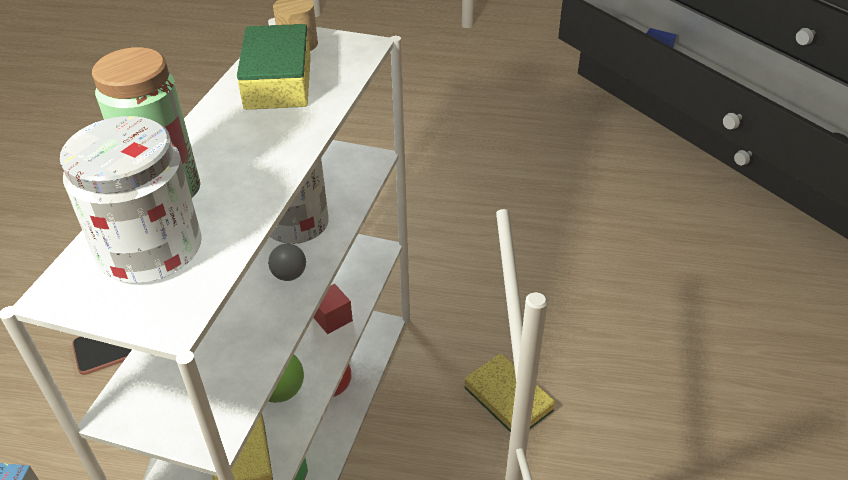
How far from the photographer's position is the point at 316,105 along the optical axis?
0.812m

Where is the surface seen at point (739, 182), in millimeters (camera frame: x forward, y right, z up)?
(1484, 587, 107)

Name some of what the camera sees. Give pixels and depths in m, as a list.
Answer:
- sponge (274, 67): 0.788 m
- jar (131, 198): 0.570 m

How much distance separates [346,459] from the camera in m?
1.061

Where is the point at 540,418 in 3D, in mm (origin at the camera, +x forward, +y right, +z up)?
(1101, 161, -246)

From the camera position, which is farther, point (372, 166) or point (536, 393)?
point (536, 393)

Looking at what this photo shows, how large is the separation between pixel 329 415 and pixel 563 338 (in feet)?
1.220

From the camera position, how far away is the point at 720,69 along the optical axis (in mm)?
1547

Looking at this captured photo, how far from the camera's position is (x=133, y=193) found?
571mm

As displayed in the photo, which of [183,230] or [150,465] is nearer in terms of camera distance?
[183,230]

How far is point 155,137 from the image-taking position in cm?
59.1

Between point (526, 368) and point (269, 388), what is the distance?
0.241m

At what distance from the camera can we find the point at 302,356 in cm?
98.3

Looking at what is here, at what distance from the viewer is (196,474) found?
0.866 meters

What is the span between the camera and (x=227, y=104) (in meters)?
0.815

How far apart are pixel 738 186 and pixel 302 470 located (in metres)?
0.951

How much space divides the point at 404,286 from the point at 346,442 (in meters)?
0.242

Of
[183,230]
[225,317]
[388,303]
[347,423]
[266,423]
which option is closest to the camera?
[183,230]
